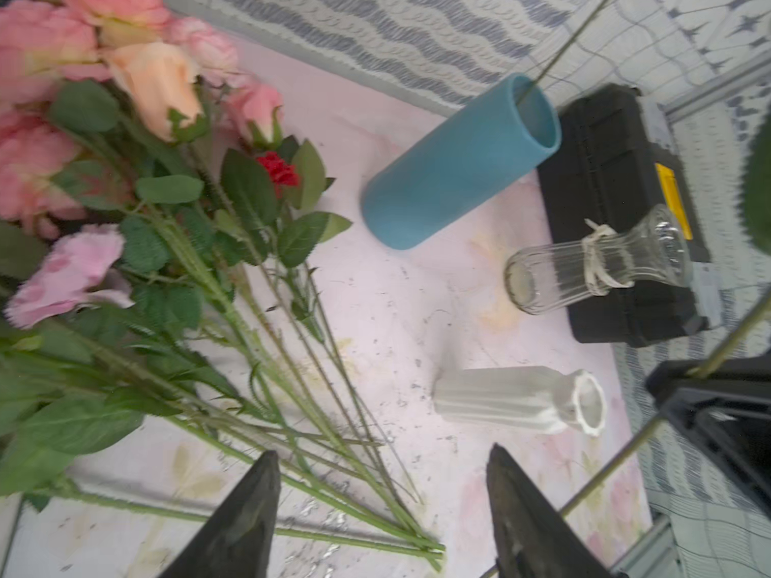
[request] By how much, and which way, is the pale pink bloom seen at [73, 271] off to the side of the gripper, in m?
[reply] Should be 0.173m left.
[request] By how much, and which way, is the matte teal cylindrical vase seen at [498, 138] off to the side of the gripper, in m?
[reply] Should be 0.093m right.
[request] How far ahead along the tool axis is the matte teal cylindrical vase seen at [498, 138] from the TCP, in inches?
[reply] 9.2in forward.
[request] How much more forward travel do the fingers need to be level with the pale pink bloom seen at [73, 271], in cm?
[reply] Looks like 10.9cm.
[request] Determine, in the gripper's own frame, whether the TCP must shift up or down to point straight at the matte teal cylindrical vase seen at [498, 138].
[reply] Move the gripper up.
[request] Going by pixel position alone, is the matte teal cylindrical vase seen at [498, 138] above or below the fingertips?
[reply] The matte teal cylindrical vase seen at [498, 138] appears above the fingertips in the camera image.
